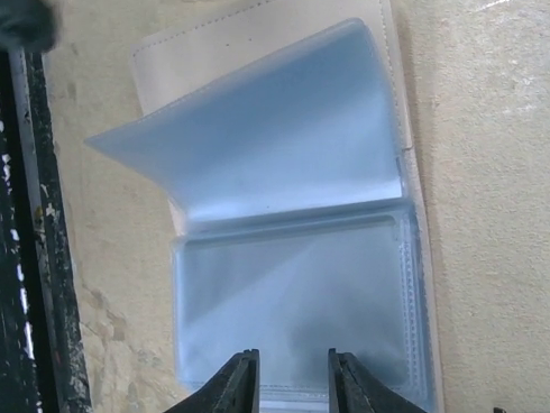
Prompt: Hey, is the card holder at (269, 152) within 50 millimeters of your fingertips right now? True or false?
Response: false

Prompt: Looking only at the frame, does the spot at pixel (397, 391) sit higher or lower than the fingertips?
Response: lower

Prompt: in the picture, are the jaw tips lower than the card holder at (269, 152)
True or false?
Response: true

